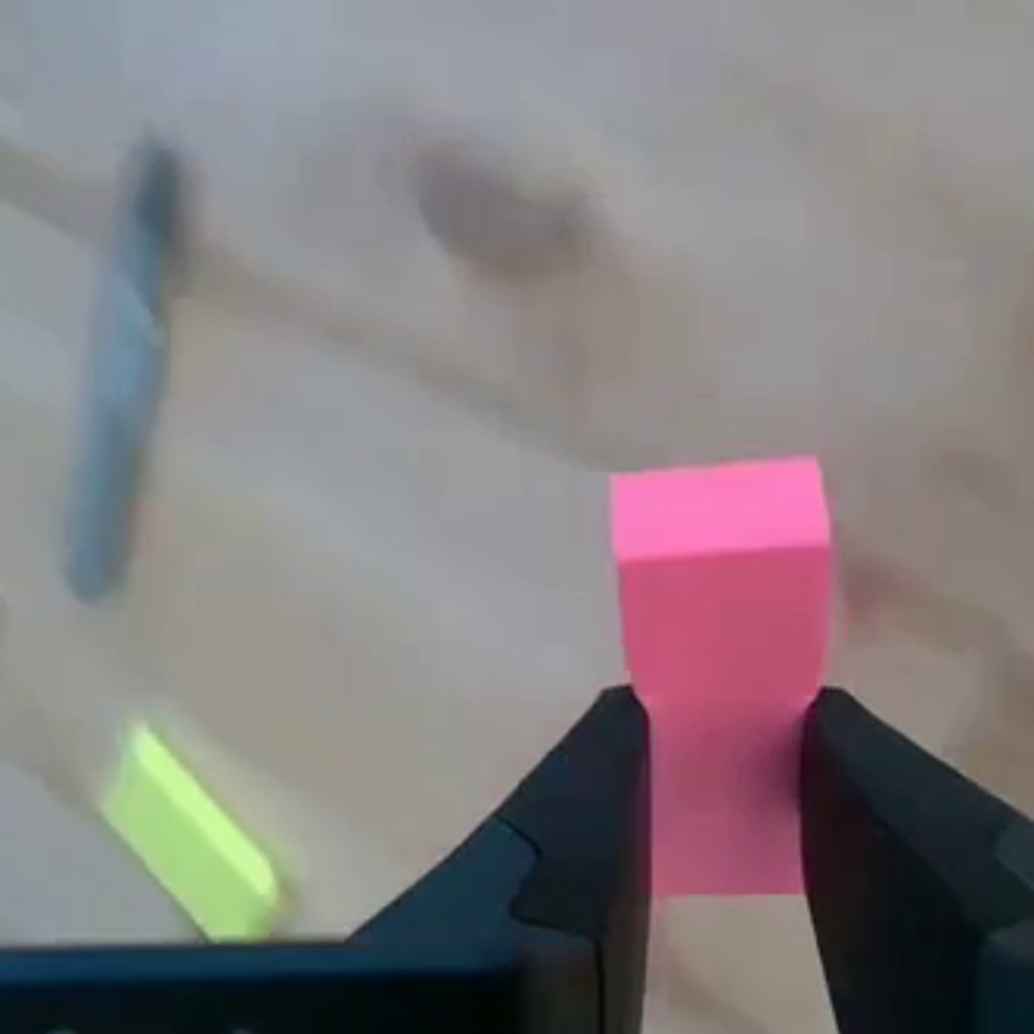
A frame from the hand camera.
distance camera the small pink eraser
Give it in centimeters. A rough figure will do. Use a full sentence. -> The depth of the small pink eraser is 9cm.
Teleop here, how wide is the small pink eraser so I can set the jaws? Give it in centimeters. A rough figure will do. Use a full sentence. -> The width across the small pink eraser works out to 2cm.
